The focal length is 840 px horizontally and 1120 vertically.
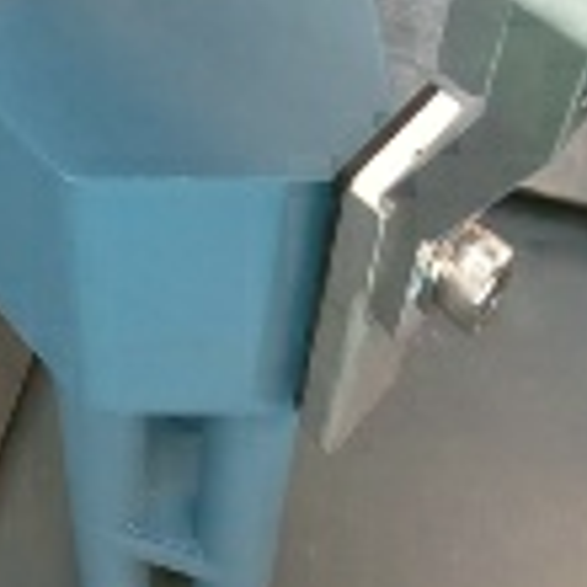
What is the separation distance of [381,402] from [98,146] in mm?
181

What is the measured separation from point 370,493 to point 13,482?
0.11 meters

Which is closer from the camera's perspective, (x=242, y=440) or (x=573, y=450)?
(x=242, y=440)

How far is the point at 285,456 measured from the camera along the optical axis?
0.585 ft

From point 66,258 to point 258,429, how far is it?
2.19 inches

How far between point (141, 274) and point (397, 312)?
0.125ft

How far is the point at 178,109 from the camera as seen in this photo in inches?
4.97

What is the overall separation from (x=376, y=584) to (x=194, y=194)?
15.5cm

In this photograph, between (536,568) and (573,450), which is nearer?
(536,568)

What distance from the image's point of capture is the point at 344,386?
13.1cm

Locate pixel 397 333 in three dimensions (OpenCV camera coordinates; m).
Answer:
(0.014, 0.004, 0.123)

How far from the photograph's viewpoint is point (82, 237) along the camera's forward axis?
122 mm

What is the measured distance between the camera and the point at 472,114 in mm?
109

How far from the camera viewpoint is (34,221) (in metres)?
0.13

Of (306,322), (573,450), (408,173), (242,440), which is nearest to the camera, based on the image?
(408,173)

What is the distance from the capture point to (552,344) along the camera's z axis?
310 millimetres

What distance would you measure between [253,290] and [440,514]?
0.15 metres

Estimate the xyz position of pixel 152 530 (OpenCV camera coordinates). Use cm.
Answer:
(-3.4, 4.3, 19.8)

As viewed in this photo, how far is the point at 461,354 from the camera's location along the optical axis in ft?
0.99

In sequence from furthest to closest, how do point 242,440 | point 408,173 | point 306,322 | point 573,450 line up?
point 573,450 > point 242,440 > point 306,322 > point 408,173

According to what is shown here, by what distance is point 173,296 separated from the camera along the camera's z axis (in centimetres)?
13.0

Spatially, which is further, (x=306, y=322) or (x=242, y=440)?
(x=242, y=440)

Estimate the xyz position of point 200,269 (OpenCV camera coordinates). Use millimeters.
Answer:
(-14, -3, 128)
